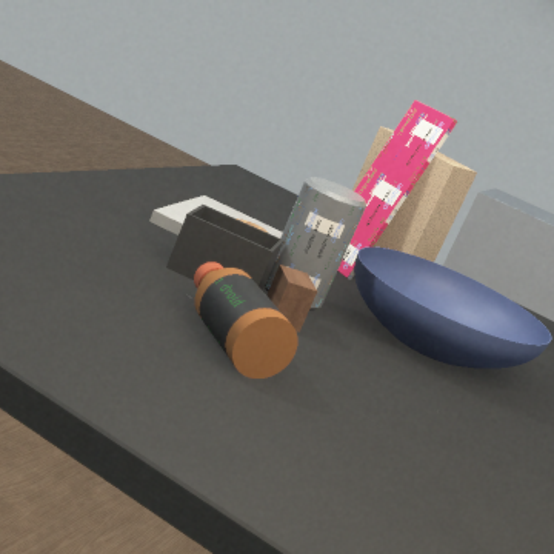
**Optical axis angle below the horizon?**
approximately 16°

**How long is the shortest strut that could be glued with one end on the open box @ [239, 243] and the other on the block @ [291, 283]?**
approximately 0.009 meters

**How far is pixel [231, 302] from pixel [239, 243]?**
approximately 0.149 meters

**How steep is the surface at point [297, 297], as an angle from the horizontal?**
approximately 90°

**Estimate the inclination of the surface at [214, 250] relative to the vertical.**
approximately 0°

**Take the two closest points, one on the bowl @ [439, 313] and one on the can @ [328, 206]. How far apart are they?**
approximately 0.019 meters

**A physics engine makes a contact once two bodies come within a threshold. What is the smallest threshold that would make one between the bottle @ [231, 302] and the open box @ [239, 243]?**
approximately 0.048 meters

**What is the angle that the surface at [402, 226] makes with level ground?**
approximately 90°

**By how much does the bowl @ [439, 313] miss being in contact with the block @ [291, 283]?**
approximately 0.068 meters

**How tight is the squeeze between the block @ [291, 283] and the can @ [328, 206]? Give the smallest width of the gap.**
approximately 0.018 meters

